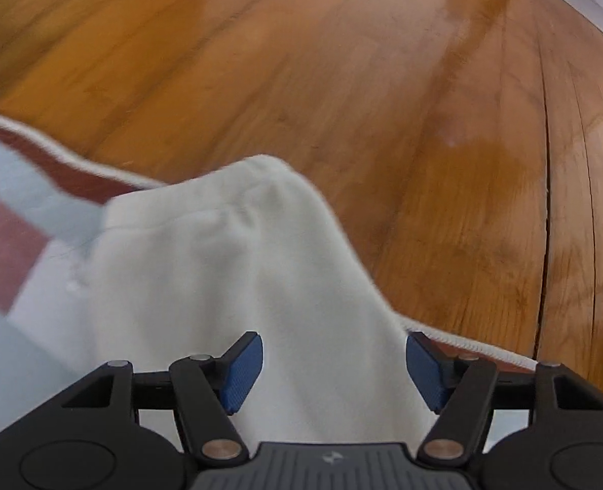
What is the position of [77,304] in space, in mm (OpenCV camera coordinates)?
(-128, 33, 184)

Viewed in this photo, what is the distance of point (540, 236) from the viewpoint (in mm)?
292

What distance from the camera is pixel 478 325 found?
0.245 meters

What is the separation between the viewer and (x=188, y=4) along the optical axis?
1.065 ft

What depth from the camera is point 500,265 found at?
270 mm

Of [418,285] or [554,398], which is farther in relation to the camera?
[418,285]

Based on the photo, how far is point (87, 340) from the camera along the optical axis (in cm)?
17.7

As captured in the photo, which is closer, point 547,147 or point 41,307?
point 41,307

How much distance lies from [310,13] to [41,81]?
0.281 metres

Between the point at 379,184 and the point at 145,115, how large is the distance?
0.616 ft

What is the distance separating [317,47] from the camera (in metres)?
0.328

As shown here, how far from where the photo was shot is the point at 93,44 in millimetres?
281

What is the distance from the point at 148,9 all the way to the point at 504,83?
0.415 m

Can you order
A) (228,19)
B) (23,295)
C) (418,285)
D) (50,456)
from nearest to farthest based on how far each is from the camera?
1. (50,456)
2. (23,295)
3. (418,285)
4. (228,19)

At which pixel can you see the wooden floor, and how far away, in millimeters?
[427, 116], 318 millimeters

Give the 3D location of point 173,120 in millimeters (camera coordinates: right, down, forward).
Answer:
(-98, -93, 262)

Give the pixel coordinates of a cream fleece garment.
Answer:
(245, 263)

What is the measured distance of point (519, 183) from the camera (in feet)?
1.023

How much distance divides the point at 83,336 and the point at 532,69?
23.32 inches
